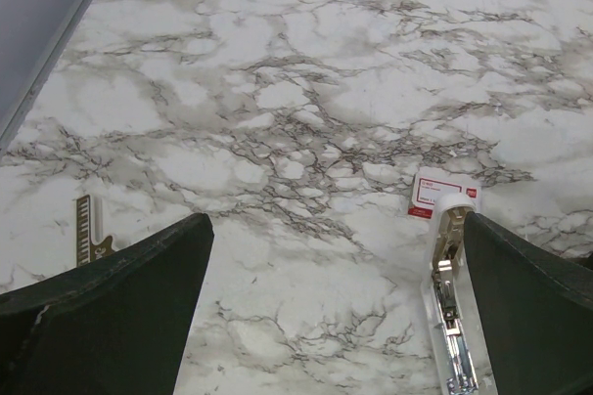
remaining fingertip advance to the red-and-white box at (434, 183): 0.181 m
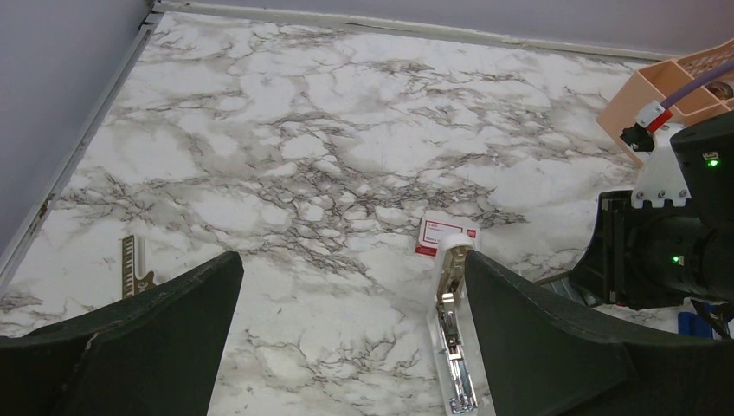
remaining fingertip advance to the red-and-white box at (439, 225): 0.180 m
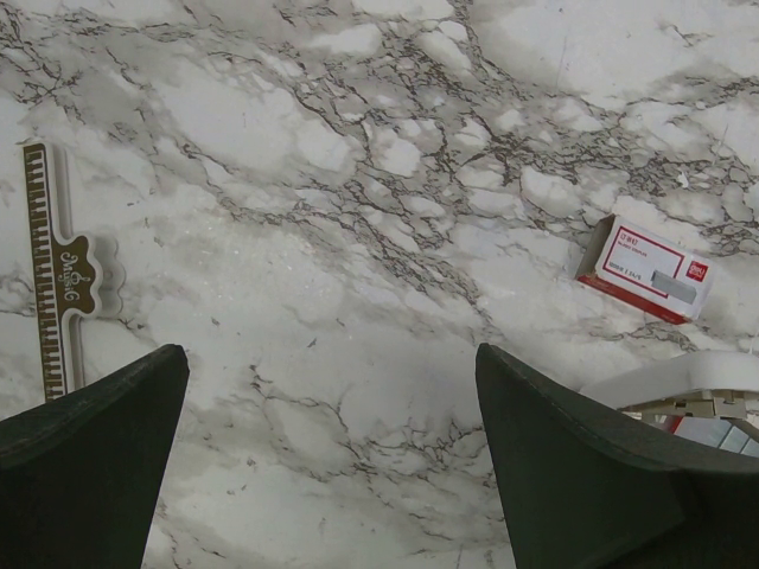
remaining fingertip advance to the red-and-white box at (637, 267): 0.112 m
